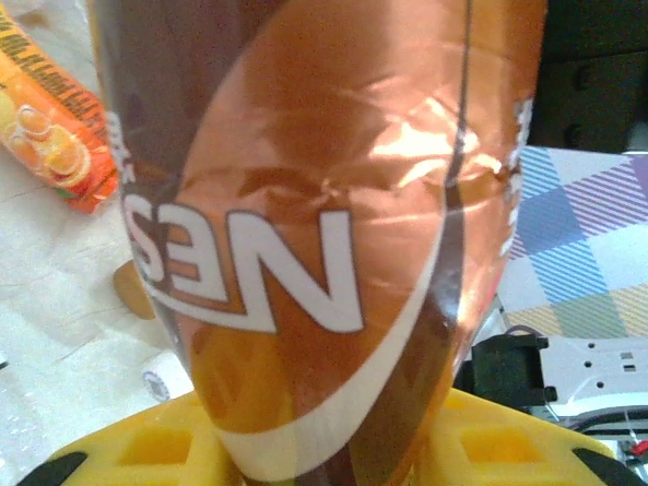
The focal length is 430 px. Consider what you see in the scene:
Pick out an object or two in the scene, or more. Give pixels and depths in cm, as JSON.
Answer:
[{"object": "orange-labelled bottle", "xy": [46, 132], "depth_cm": 23.8}, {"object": "brown-labelled bottle", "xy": [309, 221], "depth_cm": 4.8}]

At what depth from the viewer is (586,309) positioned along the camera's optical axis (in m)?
0.671

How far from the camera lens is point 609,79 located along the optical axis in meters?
0.106

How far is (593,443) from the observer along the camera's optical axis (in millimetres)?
64

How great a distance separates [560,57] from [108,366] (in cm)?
28.8

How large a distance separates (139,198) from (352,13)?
1.32 inches

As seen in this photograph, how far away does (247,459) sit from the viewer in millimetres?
62

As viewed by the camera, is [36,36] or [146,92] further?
[36,36]

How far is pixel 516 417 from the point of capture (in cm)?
7.2

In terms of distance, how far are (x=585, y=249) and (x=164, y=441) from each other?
0.717 meters

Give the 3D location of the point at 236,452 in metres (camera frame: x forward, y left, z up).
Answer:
(0.063, 0.013, -0.031)

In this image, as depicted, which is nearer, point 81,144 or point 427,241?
point 427,241

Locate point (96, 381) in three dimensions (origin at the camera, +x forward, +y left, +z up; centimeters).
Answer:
(26.5, 14.2, -8.7)

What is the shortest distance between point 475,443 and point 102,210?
300mm

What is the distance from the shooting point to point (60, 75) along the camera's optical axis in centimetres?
24.8

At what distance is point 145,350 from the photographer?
0.293 m

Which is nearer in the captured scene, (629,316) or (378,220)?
(378,220)

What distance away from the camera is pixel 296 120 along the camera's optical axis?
0.047m
